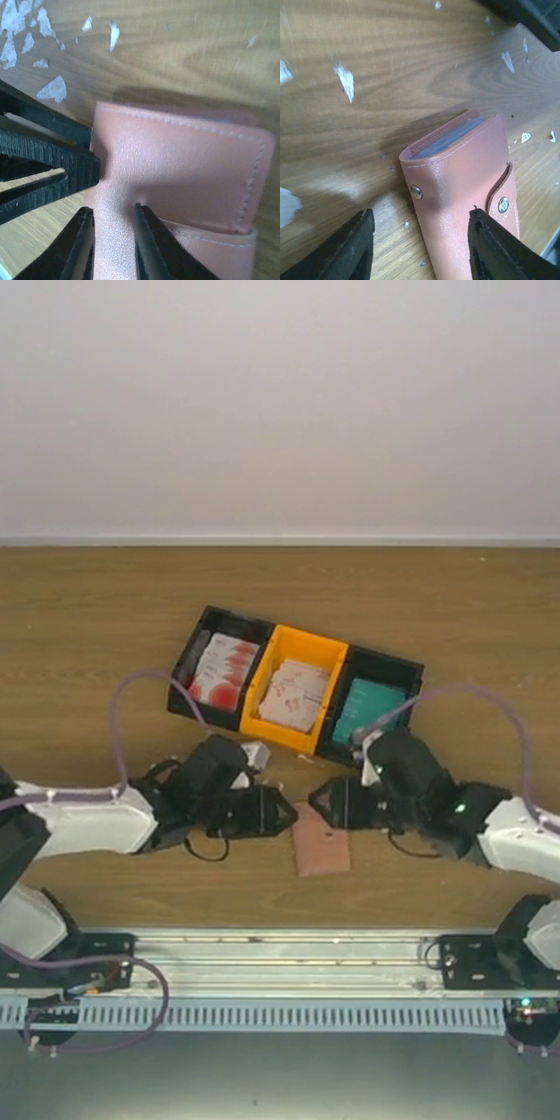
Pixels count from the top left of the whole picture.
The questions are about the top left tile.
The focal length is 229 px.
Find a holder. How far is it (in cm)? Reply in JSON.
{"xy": [188, 169], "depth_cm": 8.4}
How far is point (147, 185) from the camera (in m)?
0.094
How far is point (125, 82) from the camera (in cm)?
12.6
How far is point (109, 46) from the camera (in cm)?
13.3
